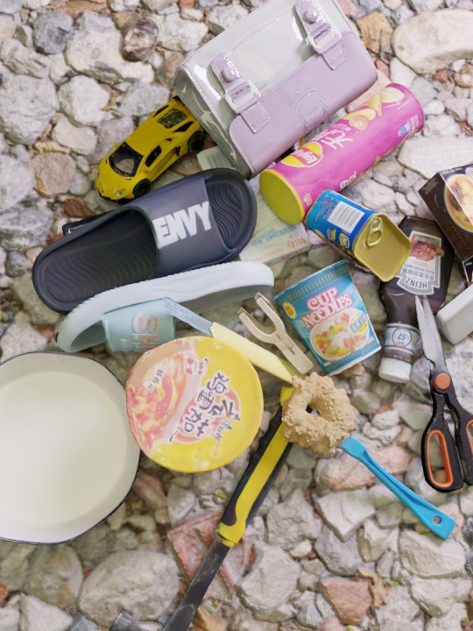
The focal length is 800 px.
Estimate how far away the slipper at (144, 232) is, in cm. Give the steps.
Edge pixels: (31, 275), (256, 201)
Real span across the view ≈ 26.0 cm
Span in pixels = √((256 - 31)² + (275 - 201)²) = 237 px
Distance = focal length · real span / span in pixels = 800 · 26.0 / 237 = 87.8 cm
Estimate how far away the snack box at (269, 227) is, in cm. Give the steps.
Edge pixels: (218, 147), (269, 264)
Real span across the view ≈ 15.2 cm
Span in pixels = √((269 - 218)² + (264 - 147)²) = 128 px
Distance = focal length · real span / span in pixels = 800 · 15.2 / 128 = 95.0 cm
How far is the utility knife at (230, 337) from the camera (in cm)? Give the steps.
Edge pixels: (163, 304), (295, 376)
Real span across the view ≈ 16.2 cm
Span in pixels = √((295 - 163)² + (376 - 304)²) = 150 px
Distance = focal length · real span / span in pixels = 800 · 16.2 / 150 = 86.4 cm
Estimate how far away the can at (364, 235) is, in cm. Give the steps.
Edge pixels: (316, 201), (404, 263)
Real span across the view ≈ 12.3 cm
Span in pixels = √((404 - 316)² + (263 - 201)²) = 108 px
Distance = focal length · real span / span in pixels = 800 · 12.3 / 108 = 91.1 cm
